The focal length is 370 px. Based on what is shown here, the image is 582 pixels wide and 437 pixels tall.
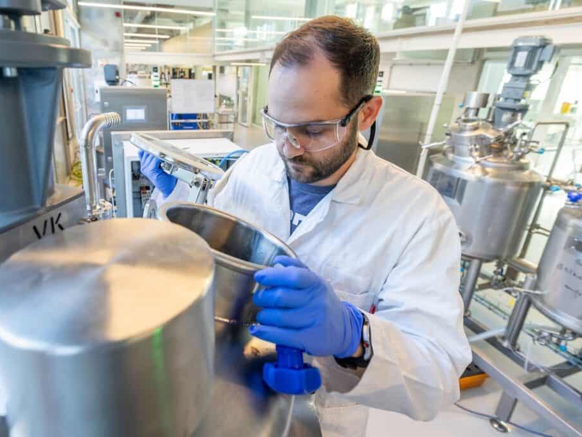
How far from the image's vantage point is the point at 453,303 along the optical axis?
76 centimetres

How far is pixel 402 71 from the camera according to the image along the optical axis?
12.7 feet

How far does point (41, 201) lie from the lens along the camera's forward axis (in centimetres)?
39

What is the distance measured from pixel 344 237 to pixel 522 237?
6.01ft

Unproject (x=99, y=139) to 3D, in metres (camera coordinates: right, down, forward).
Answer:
(-1.54, -0.64, 2.96)

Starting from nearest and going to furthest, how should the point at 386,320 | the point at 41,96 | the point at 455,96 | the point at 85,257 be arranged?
the point at 85,257 → the point at 41,96 → the point at 386,320 → the point at 455,96

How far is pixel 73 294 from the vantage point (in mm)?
225

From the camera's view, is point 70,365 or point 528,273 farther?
point 528,273

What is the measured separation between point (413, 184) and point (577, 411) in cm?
200

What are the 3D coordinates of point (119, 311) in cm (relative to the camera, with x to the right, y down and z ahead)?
(-10, 6, 22)

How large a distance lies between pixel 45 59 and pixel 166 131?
212cm

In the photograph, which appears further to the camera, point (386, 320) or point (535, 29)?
point (535, 29)

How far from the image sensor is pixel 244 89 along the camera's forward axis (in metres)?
7.95

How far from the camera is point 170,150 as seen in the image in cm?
118

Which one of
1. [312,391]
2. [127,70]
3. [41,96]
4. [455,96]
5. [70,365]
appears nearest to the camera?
[70,365]

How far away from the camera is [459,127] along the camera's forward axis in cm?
214

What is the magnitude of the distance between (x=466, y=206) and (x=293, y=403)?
2.00 meters

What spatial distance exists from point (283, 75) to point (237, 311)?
20.6 inches

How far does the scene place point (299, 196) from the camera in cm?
100

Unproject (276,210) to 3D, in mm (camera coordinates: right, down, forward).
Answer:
(-38, -22, 991)

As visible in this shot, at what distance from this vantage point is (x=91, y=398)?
0.22 metres

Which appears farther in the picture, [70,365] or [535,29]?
[535,29]

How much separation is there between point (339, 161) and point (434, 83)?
3.01m
